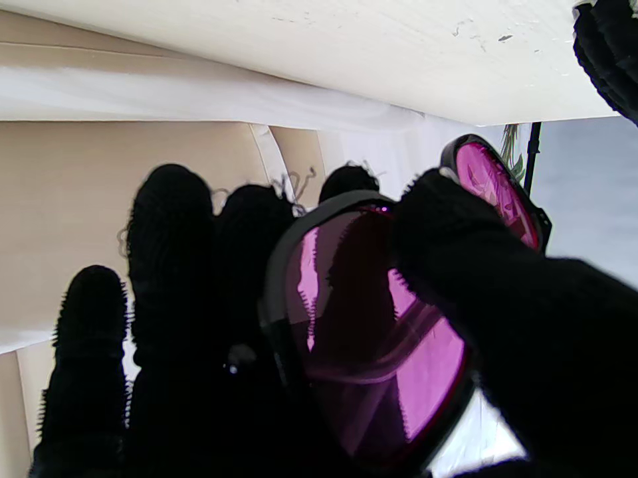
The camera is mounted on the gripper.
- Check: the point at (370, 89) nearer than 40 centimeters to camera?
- No
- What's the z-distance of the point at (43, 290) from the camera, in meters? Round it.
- Approx. 0.32 meters
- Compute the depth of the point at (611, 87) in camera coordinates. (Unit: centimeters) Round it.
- Approx. 30 centimeters
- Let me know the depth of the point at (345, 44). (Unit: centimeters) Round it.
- Approx. 39 centimeters
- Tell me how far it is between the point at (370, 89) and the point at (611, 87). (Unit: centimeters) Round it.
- Approx. 34 centimeters
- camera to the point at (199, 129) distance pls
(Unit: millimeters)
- Approx. 431 millimeters
